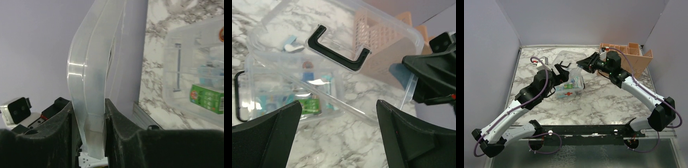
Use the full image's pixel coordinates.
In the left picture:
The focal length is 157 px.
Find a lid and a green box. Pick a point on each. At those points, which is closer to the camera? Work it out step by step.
Lid: pixel (89, 72), depth ≈ 10.9 cm
Green box: pixel (208, 99), depth ≈ 24.5 cm
Depths: 10.9 < 24.5
Answer: lid
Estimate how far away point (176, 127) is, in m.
0.50
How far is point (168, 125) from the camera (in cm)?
54.2
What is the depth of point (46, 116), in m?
0.30
